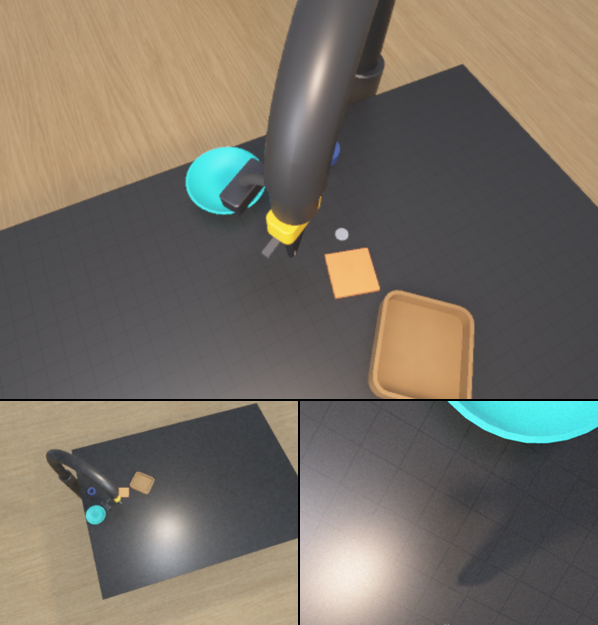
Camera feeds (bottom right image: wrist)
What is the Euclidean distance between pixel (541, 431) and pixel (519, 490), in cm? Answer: 3.8 cm
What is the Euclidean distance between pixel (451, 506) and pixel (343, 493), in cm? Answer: 6.5 cm
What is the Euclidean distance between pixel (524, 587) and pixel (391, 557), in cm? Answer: 8.8 cm
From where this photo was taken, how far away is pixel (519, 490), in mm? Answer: 141 mm
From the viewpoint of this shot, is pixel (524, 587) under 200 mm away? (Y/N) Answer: Y
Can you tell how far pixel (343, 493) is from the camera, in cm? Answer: 13.5 cm
